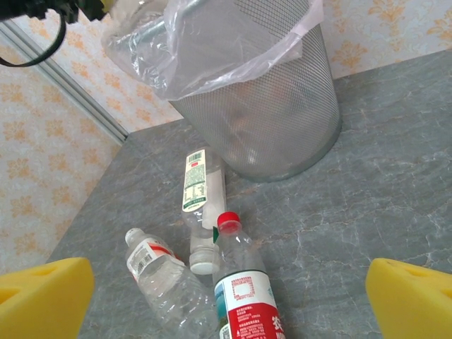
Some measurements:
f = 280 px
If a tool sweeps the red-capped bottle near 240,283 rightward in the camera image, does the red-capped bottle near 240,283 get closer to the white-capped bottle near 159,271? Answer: no
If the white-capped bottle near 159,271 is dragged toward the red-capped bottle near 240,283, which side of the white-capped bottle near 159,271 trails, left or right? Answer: left
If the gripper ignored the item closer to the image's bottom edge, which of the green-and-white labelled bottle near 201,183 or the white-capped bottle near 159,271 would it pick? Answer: the green-and-white labelled bottle
